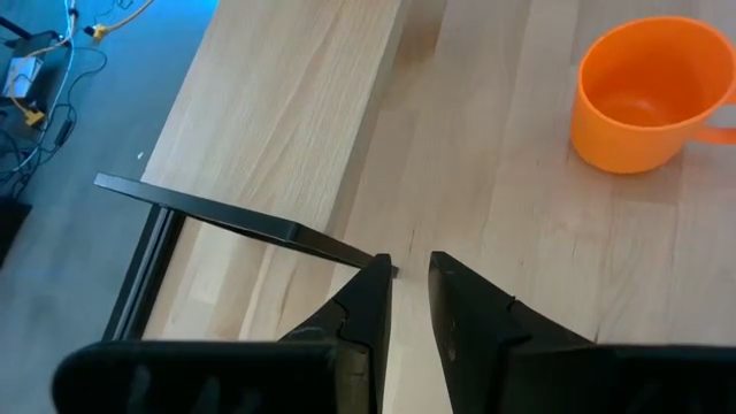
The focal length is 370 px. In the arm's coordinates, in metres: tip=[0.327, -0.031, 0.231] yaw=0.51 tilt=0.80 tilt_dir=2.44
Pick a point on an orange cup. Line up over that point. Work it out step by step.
Orange cup: pixel (658, 67)
Spot straight below the gripper: (480, 332)
Gap right in the image ~ 0.155 m
Gap up in the image ~ 0.179 m
Image right, in the arm's axes = (cos(yaw), sin(yaw)) = (cos(0.51), sin(0.51)) = (0.873, 0.488)
Image up, in the arm's axes = (-sin(yaw), cos(yaw)) = (-0.488, 0.873)
Move = gap right * image right + gap up * image up = 0.155 * (0.873, 0.488) + 0.179 * (-0.488, 0.873) = (0.048, 0.232) m
New position = tip + move = (0.327, -0.031) + (0.048, 0.232) = (0.375, 0.201) m
Length of the move = sqrt(0.048**2 + 0.232**2) = 0.237 m
Lined up to begin with (within 0.02 m)? 0.237 >= 0.02, so no
